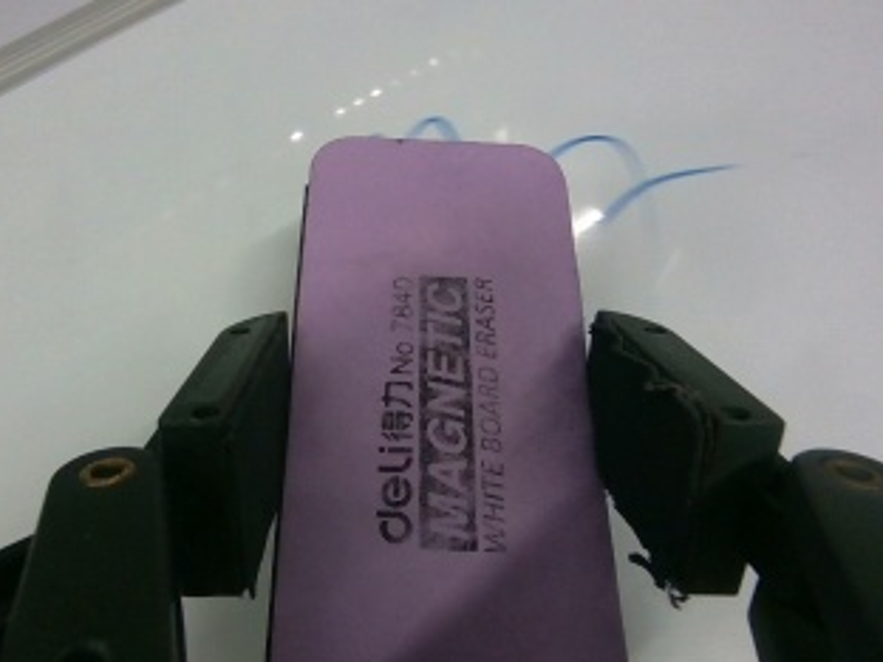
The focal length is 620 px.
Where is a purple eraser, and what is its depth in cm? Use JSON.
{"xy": [445, 572], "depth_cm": 7.9}
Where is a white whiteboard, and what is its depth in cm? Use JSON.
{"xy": [21, 270], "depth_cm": 15.6}
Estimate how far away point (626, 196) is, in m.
0.150
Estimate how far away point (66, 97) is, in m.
0.179
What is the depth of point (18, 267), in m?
0.157
